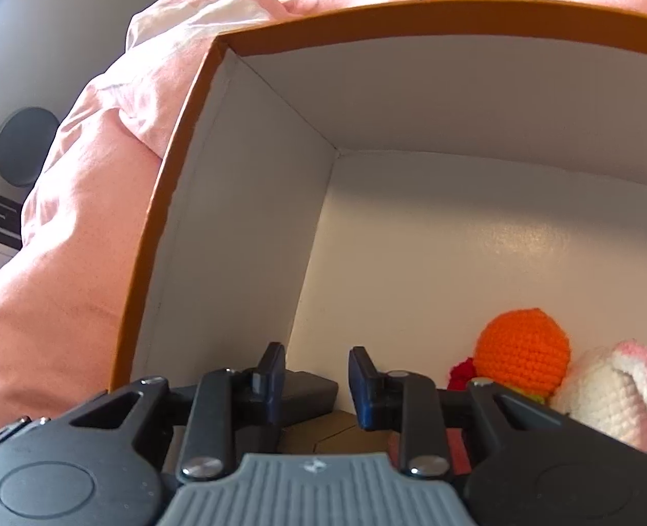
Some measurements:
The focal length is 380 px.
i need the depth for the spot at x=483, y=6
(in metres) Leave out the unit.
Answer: 0.088
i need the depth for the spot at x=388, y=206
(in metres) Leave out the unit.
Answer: 0.210
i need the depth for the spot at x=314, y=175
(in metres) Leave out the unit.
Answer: 0.216
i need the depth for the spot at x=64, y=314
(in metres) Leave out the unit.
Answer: 0.192
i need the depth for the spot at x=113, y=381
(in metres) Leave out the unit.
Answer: 0.122
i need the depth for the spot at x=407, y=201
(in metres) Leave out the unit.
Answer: 0.206
